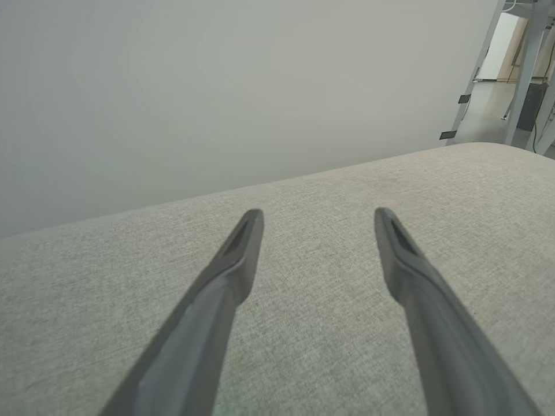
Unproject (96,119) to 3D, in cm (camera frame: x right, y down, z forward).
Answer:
(-22.7, -11.3, 37.0)

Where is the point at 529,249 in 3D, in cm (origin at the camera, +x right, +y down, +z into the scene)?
(18.9, 3.2, 19.1)

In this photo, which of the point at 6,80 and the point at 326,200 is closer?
the point at 326,200

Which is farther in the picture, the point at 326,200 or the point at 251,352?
the point at 326,200

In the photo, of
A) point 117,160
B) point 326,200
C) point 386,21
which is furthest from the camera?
point 386,21

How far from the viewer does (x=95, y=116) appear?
0.368 metres

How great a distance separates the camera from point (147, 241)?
0.194 m

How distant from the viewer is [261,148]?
0.495 metres

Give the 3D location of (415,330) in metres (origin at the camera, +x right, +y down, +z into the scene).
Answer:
(0.036, 0.032, 0.071)

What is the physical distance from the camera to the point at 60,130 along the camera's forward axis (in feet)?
1.172

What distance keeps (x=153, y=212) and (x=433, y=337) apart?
0.213 metres

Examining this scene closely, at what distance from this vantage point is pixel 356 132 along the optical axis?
56.4 centimetres

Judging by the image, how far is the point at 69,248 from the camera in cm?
18.8

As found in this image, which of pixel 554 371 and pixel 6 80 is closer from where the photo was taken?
pixel 554 371

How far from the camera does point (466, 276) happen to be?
0.545 feet

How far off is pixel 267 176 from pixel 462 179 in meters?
0.325

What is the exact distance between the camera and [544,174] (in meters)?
0.329

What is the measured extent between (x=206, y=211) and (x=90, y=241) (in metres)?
0.077

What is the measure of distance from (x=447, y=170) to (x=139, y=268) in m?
0.332

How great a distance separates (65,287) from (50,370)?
50 mm

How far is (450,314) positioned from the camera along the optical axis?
64mm

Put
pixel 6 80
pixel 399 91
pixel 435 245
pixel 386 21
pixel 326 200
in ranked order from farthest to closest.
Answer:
1. pixel 399 91
2. pixel 386 21
3. pixel 6 80
4. pixel 326 200
5. pixel 435 245

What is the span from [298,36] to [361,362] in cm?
44.2
